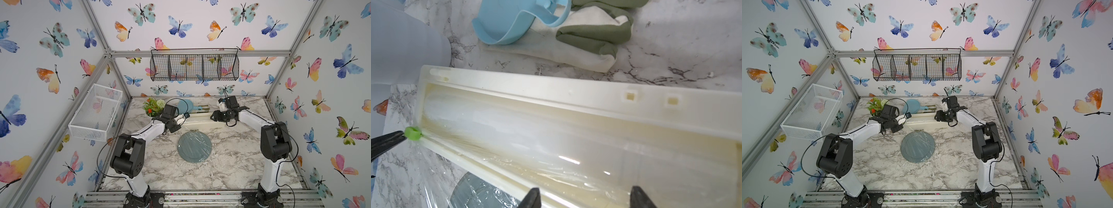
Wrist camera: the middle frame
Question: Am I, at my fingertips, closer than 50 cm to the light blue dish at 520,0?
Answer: yes

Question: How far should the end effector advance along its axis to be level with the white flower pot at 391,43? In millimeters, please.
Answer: 195 mm

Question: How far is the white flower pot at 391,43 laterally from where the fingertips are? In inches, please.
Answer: left by 10.9 in

